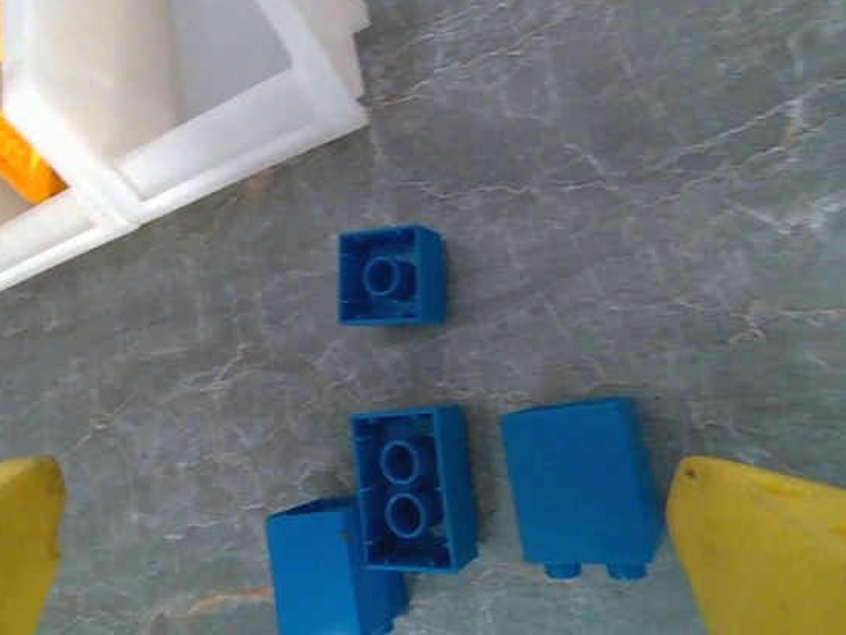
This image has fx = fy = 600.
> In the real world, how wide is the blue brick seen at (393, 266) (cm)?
3.6 centimetres
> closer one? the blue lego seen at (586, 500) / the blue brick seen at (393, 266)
the blue lego
